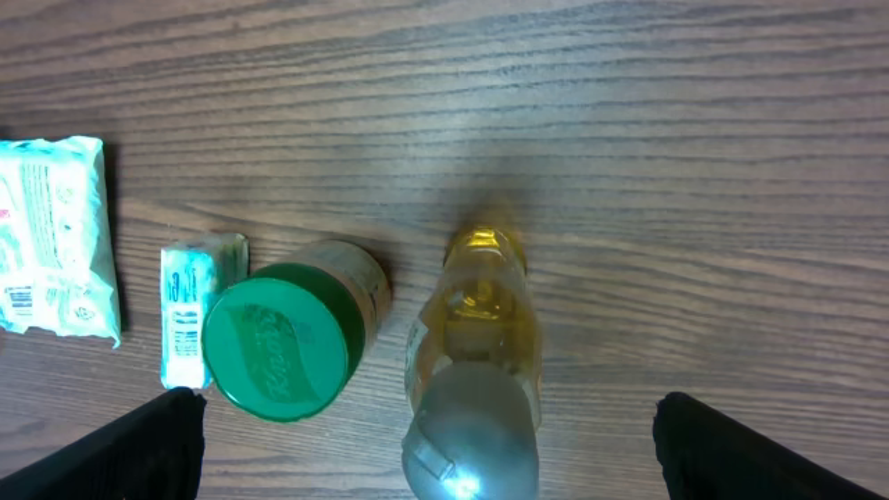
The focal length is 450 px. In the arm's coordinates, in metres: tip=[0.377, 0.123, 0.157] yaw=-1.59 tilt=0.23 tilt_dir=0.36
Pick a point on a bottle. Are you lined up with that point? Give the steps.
Bottle: at (472, 306)
Spot straight below the gripper: (442, 392)
Gap right in the image ~ 0.006 m
Gap up in the image ~ 0.009 m
Image right, in the arm's axes = (cos(yaw), sin(yaw)) = (cos(-1.59), sin(-1.59)) = (-0.019, -1.000)
Image up, in the arm's axes = (-sin(yaw), cos(yaw)) = (1.000, -0.019)
Move = gap right * image right + gap up * image up = 0.006 * (-0.019, -1.000) + 0.009 * (1.000, -0.019) = (0.009, -0.006) m
Goal = tip + move = (0.377, 0.123) + (0.009, -0.006) = (0.386, 0.117) m
Length of the move = sqrt(0.009**2 + (-0.006)**2) = 0.011 m
Lined up (within 0.02 m)? 0.011 < 0.02, so yes
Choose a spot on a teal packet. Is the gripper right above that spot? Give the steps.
Teal packet: at (50, 238)
Spot straight below the gripper: (442, 392)
Gap right in the image ~ -0.238 m
Gap up in the image ~ 0.005 m
Image right, in the arm's axes = (cos(yaw), sin(yaw)) = (cos(-1.59), sin(-1.59)) = (-0.019, -1.000)
Image up, in the arm's axes = (-sin(yaw), cos(yaw)) = (1.000, -0.019)
Move = gap right * image right + gap up * image up = -0.238 * (-0.019, -1.000) + 0.005 * (1.000, -0.019) = (0.010, 0.238) m
Goal = tip + move = (0.377, 0.123) + (0.010, 0.238) = (0.387, 0.361) m
Length of the move = sqrt(0.010**2 + 0.238**2) = 0.238 m
Lined up (within 0.02 m)? 0.238 >= 0.02, so no
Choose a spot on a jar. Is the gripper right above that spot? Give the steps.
Jar: at (278, 346)
Spot straight below the gripper: (442, 392)
Gap right in the image ~ -0.076 m
Gap up in the image ~ -0.025 m, ignoring height (the point only appears above the landing spot because of the viewpoint)
Image right, in the arm's axes = (cos(yaw), sin(yaw)) = (cos(-1.59), sin(-1.59)) = (-0.019, -1.000)
Image up, in the arm's axes = (-sin(yaw), cos(yaw)) = (1.000, -0.019)
Move = gap right * image right + gap up * image up = -0.076 * (-0.019, -1.000) + (-0.025) * (1.000, -0.019) = (-0.024, 0.076) m
Goal = tip + move = (0.377, 0.123) + (-0.024, 0.076) = (0.353, 0.199) m
Length of the move = sqrt((-0.024)**2 + 0.076**2) = 0.080 m
Lined up (within 0.02 m)? 0.080 >= 0.02, so no
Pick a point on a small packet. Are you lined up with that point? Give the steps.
Small packet: at (182, 306)
Spot straight below the gripper: (442, 392)
Gap right in the image ~ -0.140 m
Gap up in the image ~ -0.021 m, ignoring height (the point only appears above the landing spot because of the viewpoint)
Image right, in the arm's axes = (cos(yaw), sin(yaw)) = (cos(-1.59), sin(-1.59)) = (-0.019, -1.000)
Image up, in the arm's axes = (-sin(yaw), cos(yaw)) = (1.000, -0.019)
Move = gap right * image right + gap up * image up = -0.140 * (-0.019, -1.000) + (-0.021) * (1.000, -0.019) = (-0.018, 0.140) m
Goal = tip + move = (0.377, 0.123) + (-0.018, 0.140) = (0.359, 0.263) m
Length of the move = sqrt((-0.018)**2 + 0.140**2) = 0.141 m
Lined up (within 0.02 m)? 0.141 >= 0.02, so no
